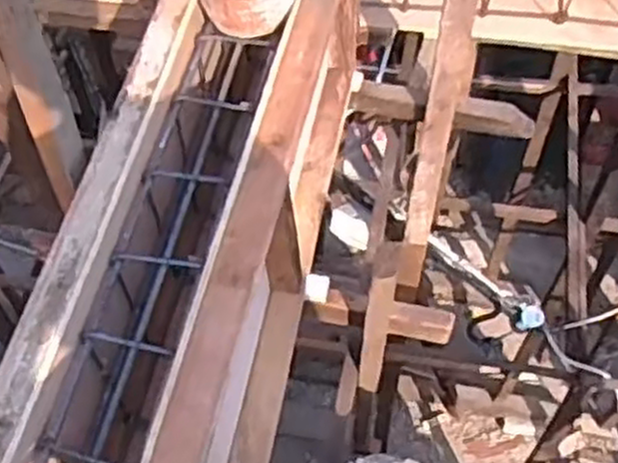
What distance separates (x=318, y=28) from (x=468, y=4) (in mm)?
356

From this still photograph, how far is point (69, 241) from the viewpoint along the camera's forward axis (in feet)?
3.671

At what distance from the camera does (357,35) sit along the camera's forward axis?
5.891ft

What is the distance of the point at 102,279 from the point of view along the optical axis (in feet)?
3.713

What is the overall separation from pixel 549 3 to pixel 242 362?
3.772ft

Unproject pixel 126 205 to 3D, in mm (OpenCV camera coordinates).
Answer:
(-281, -40, 1199)

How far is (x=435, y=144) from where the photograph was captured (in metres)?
1.811

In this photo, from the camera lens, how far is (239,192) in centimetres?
117.1

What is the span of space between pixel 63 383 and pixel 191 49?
0.637 metres

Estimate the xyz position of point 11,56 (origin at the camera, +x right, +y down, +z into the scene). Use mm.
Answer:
(-387, -226, 1006)

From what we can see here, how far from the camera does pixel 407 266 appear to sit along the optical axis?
7.289 feet

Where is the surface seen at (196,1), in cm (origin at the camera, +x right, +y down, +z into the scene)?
(-20.4, -40.8, 140.5)

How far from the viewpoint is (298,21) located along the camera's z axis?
4.405ft

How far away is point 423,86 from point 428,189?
0.283m

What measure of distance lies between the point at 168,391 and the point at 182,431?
5.5 cm

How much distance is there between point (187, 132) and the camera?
1.418m

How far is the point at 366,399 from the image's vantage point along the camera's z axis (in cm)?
168.8

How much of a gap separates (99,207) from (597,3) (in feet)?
4.352
